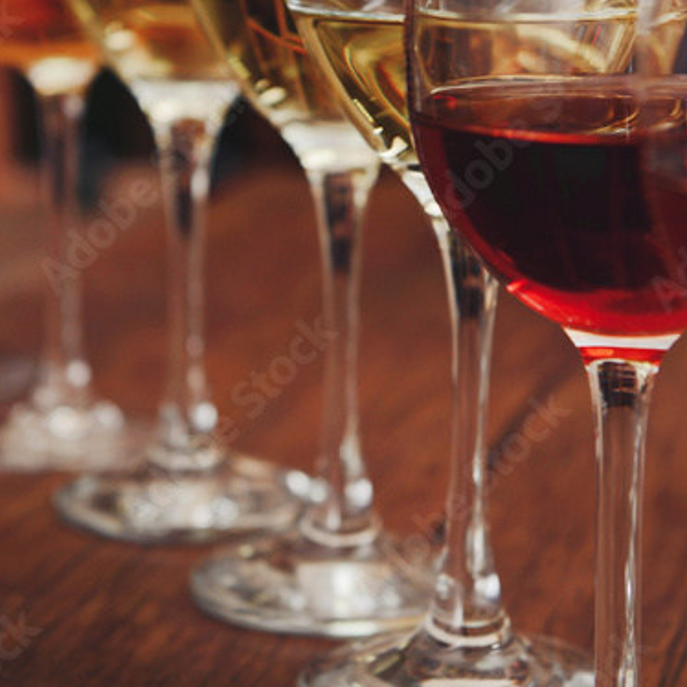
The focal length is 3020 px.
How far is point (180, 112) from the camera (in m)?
0.746
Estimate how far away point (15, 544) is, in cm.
69.4
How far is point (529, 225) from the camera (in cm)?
54.5
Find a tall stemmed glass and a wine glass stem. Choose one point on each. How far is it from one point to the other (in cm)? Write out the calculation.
Tall stemmed glass: at (357, 48), depth ≈ 60.0 cm
Wine glass stem: at (467, 461), depth ≈ 61.7 cm
Gap in the image plane ≈ 8.7 cm
Depth gap = 61.7 - 60.0 = 1.7 cm
Total distance = sqrt(gap in the image plane^2 + depth gap^2) = sqrt(8.7^2 + 1.7^2) = 8.9 cm
